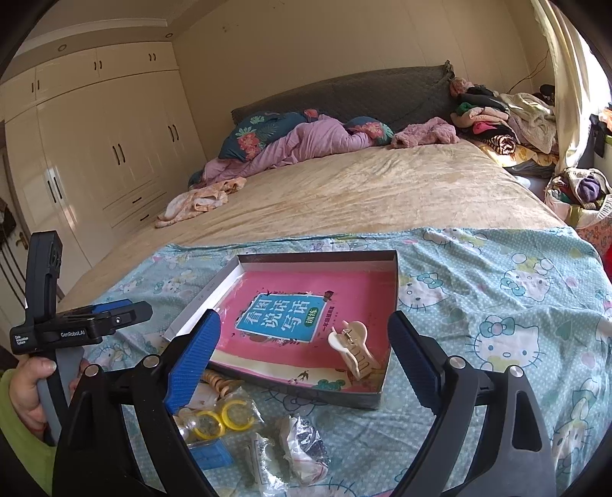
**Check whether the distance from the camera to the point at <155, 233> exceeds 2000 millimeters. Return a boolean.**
false

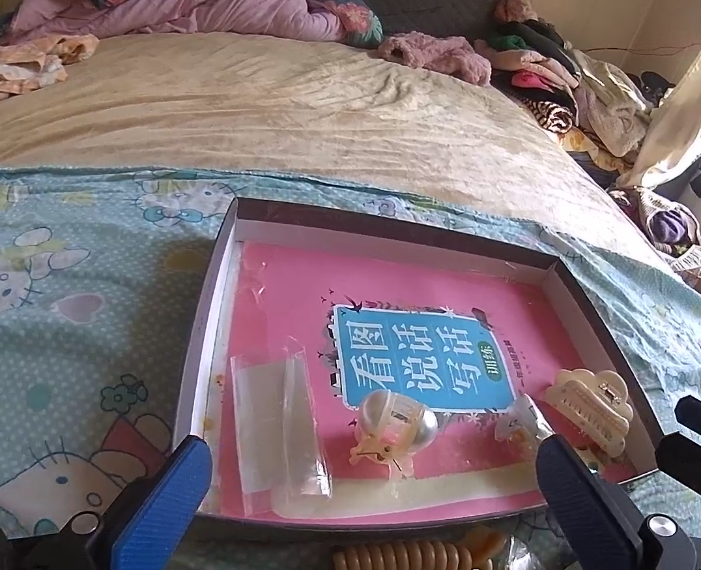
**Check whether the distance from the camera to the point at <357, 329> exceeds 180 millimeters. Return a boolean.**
true

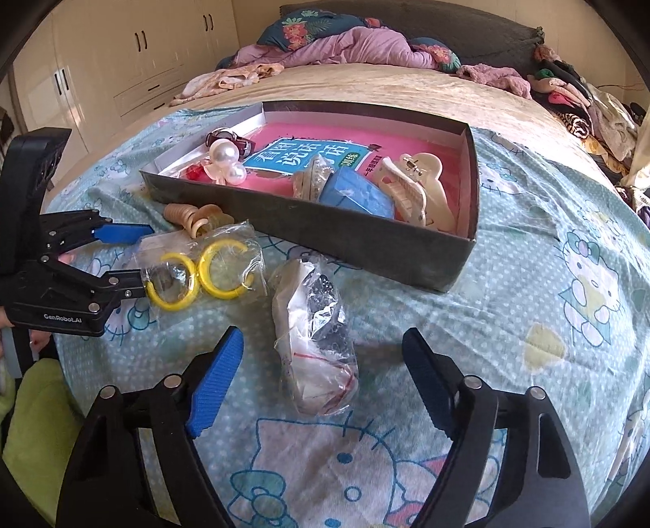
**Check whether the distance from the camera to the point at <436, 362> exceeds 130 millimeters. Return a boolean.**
false

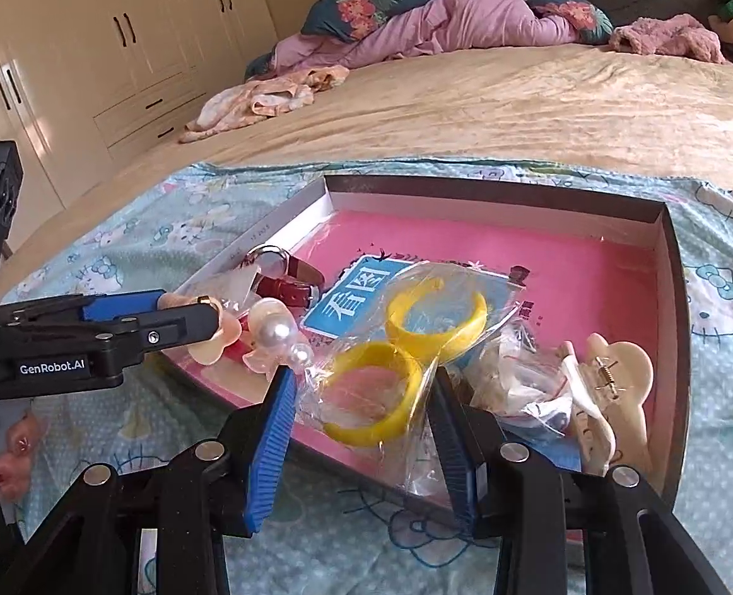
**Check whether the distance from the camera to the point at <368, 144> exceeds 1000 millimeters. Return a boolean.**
false

